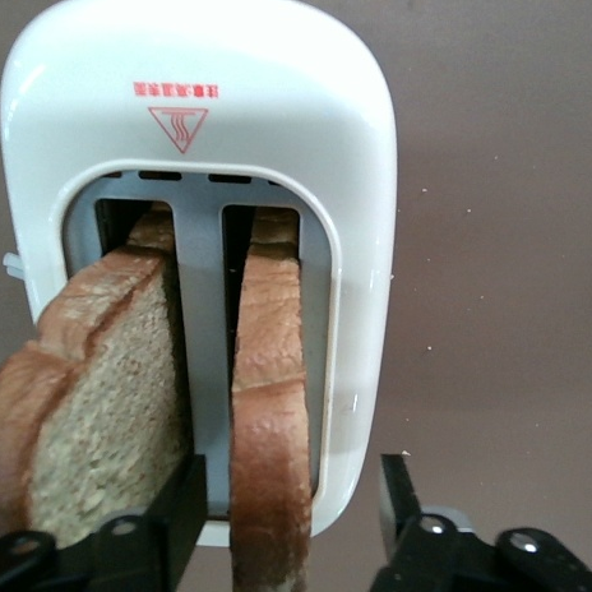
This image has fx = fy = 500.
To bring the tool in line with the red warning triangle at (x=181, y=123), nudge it left.
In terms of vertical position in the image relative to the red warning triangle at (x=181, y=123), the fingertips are further down.
